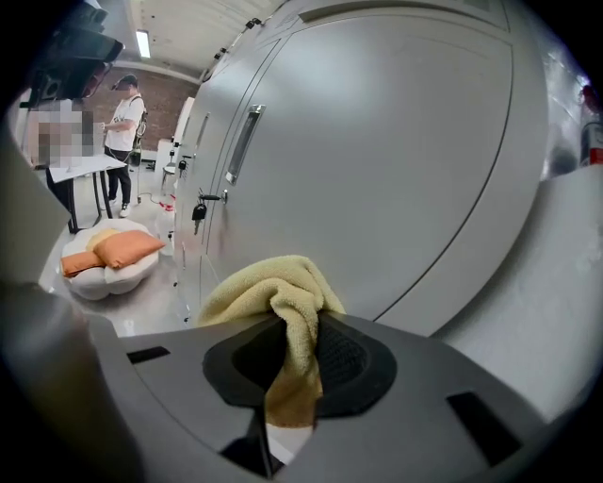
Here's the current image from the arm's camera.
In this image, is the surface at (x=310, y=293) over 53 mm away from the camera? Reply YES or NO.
YES
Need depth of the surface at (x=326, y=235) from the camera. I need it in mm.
98 mm
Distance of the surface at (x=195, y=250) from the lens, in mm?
323 mm
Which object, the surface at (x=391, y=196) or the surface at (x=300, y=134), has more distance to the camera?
the surface at (x=300, y=134)
